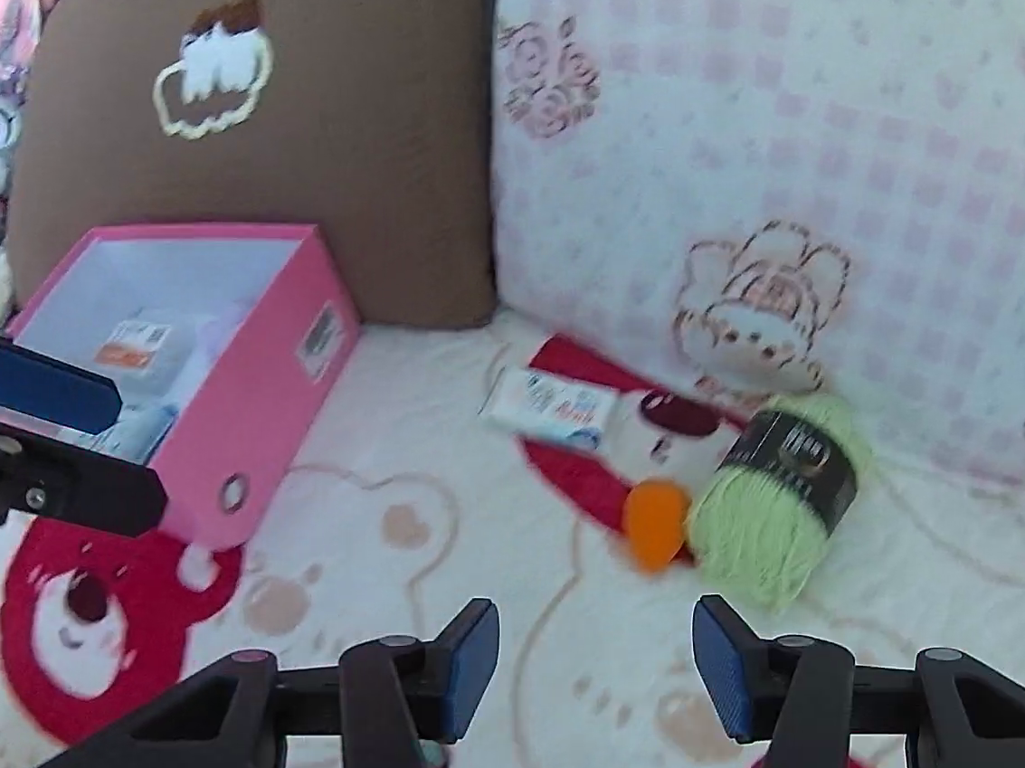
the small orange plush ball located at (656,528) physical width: 1.5 inches
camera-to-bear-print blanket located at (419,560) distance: 15.6 inches
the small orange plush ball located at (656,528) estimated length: 2.1 inches
